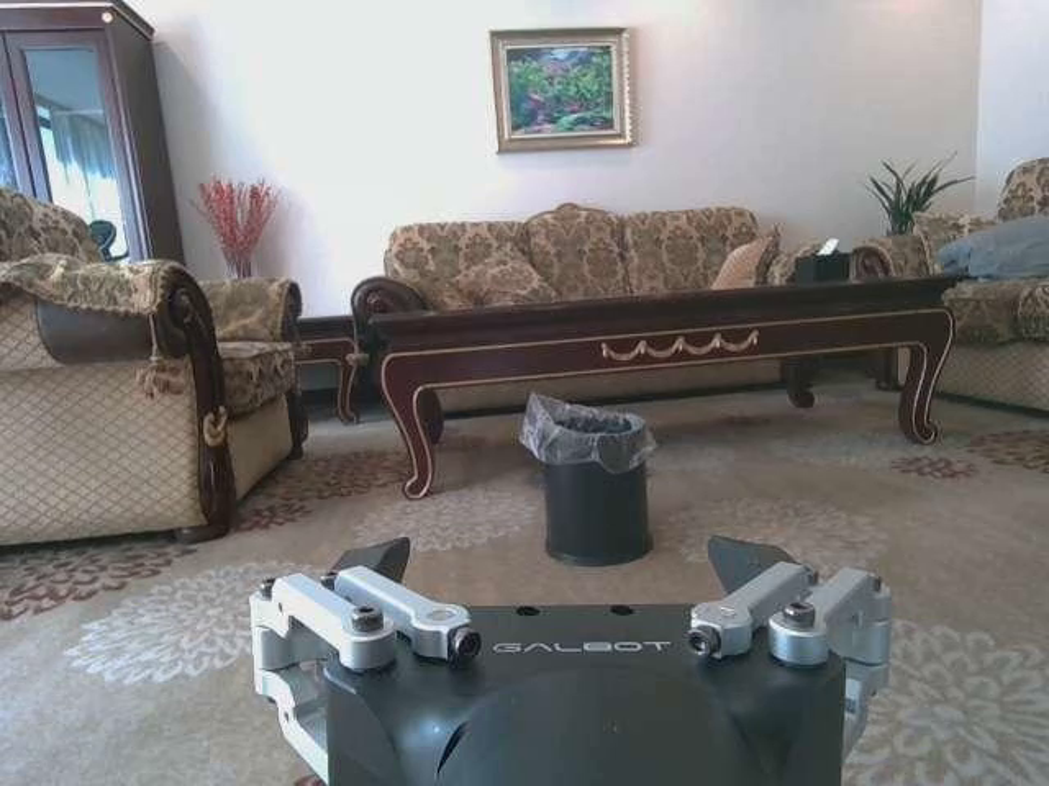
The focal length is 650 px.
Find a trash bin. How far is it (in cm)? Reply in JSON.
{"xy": [592, 451], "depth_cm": 124.1}
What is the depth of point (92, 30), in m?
3.010
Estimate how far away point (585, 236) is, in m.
3.537
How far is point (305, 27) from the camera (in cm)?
349.3
